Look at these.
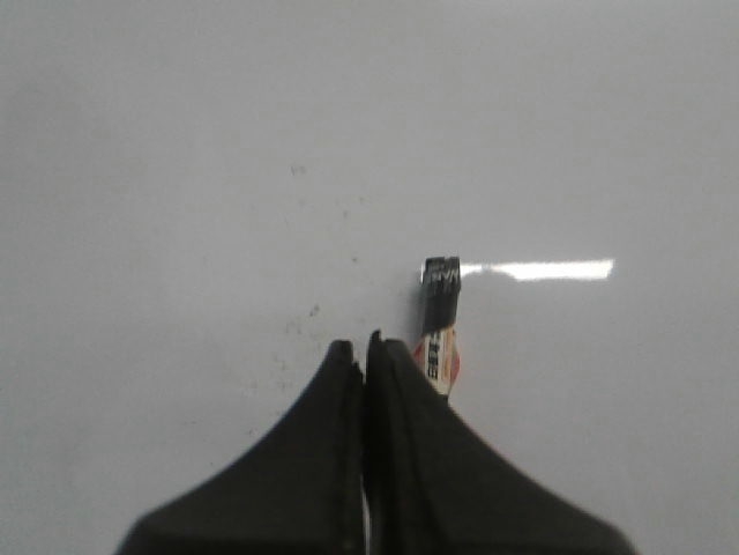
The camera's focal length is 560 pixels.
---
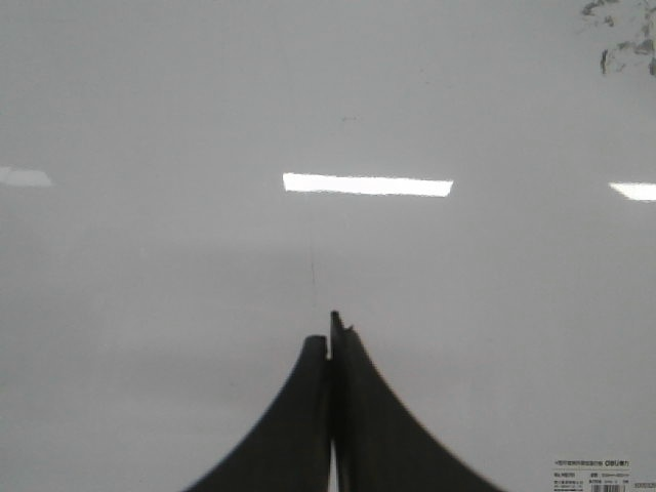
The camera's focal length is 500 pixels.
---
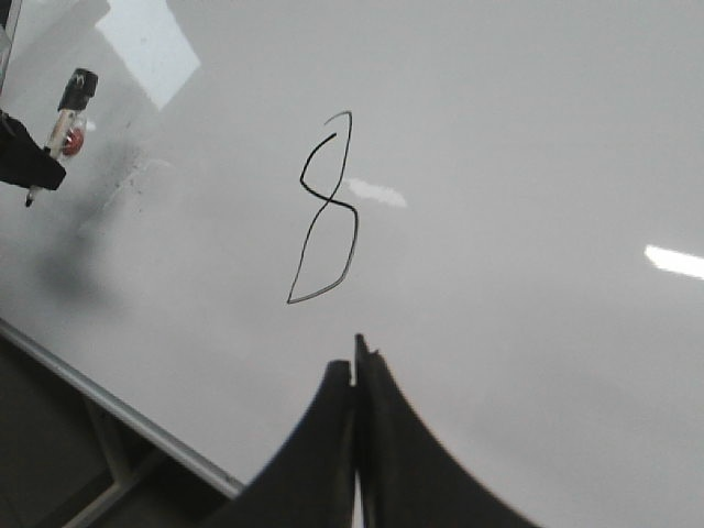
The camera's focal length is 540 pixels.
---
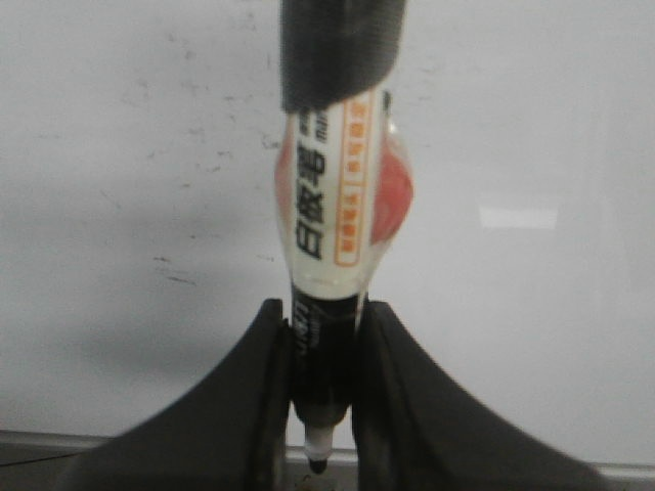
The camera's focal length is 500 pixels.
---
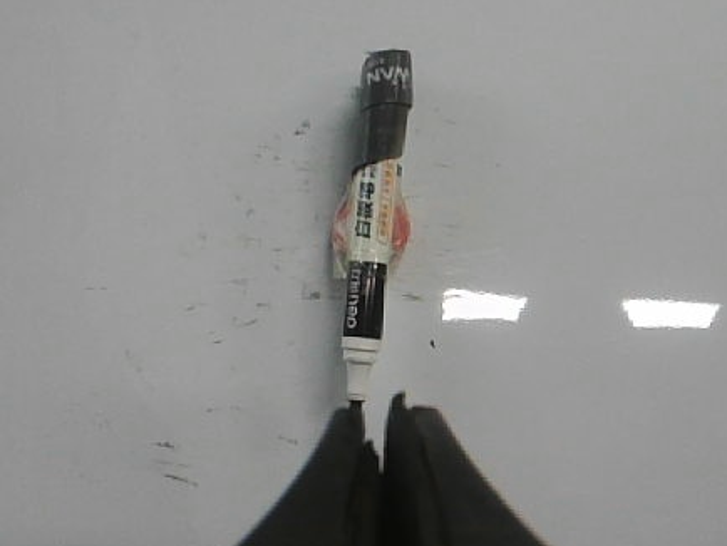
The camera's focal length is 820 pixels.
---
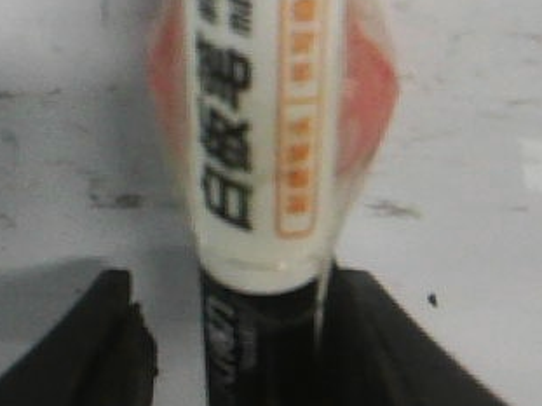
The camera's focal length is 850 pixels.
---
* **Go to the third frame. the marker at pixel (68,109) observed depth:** 50.9 cm
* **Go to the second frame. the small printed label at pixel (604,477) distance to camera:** 32.5 cm
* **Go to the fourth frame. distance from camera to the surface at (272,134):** 18.9 cm
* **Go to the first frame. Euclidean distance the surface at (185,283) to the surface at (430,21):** 24.3 cm
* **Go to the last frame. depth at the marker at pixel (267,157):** 8.5 cm
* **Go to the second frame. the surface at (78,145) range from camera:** 31.0 cm
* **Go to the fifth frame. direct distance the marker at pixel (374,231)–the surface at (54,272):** 13.0 cm
